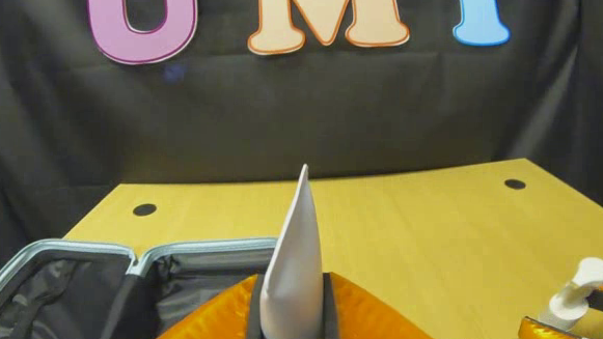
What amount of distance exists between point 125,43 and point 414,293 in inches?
29.81

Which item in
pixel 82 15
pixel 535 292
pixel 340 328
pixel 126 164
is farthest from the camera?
pixel 126 164

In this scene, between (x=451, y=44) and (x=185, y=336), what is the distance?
2.491 feet

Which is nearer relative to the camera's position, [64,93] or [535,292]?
[535,292]

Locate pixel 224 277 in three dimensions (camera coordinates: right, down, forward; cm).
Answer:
(-10.7, 17.5, 43.9)

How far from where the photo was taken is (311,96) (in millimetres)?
681

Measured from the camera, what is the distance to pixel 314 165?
0.766 meters

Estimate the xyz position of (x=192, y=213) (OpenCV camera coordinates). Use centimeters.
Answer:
(-22.5, 10.6, 66.0)

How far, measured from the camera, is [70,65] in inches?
23.99

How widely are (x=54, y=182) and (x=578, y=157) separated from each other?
1.542 m

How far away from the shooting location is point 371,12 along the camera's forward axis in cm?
59.6

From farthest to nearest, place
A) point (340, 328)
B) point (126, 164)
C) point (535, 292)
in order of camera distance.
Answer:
point (126, 164)
point (535, 292)
point (340, 328)

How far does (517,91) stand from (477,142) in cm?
18.5

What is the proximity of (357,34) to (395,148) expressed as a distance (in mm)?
309

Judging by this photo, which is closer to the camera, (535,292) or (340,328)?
(340,328)

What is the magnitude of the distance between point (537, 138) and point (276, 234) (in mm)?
753

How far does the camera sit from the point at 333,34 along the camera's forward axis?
0.616 meters

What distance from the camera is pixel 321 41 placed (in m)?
0.623

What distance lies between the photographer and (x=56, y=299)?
349mm

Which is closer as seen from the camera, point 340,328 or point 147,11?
point 340,328

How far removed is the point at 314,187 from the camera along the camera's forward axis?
0.744 m

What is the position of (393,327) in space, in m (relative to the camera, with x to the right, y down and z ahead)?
(0.031, 0.061, 0.098)

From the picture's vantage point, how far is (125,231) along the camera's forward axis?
590 millimetres
